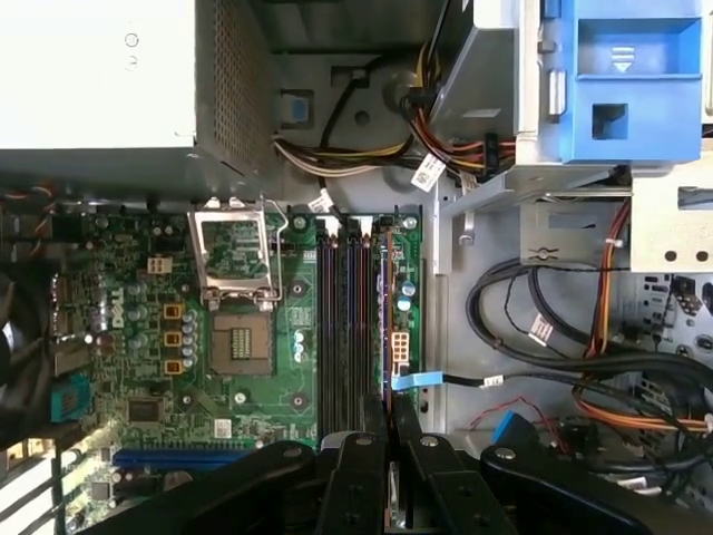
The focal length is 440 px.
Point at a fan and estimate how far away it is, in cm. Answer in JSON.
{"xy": [26, 362], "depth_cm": 22.9}
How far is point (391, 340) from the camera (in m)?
0.280
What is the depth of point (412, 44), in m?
0.276
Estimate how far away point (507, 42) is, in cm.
15.0
